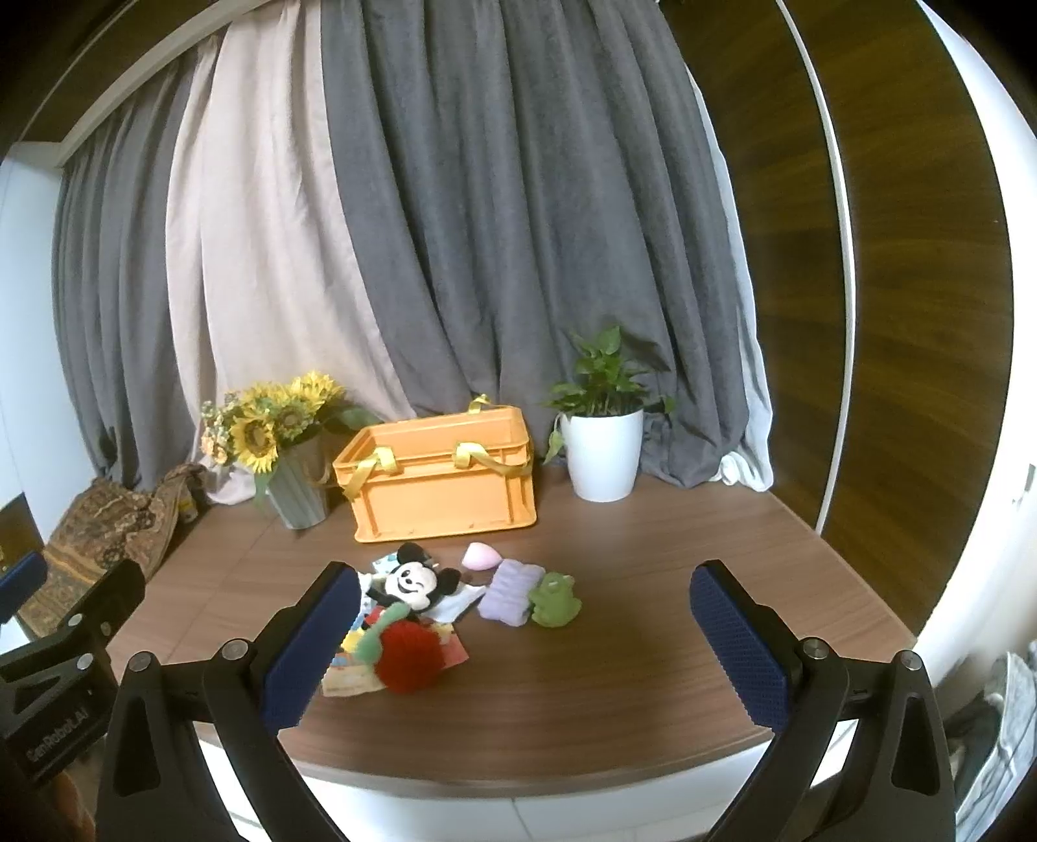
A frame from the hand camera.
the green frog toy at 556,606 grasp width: 4.6 cm.
